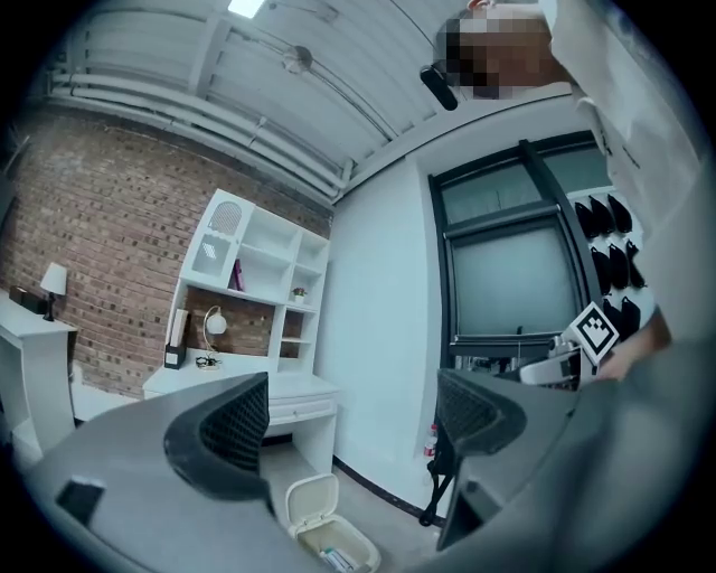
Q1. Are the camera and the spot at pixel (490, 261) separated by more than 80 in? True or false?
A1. false

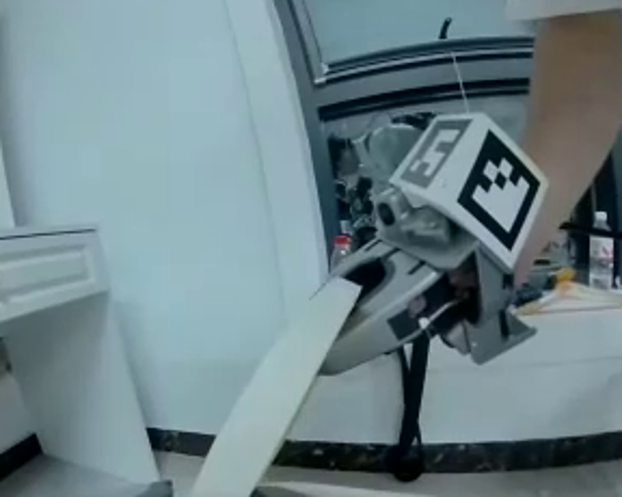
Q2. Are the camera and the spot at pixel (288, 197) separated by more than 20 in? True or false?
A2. true

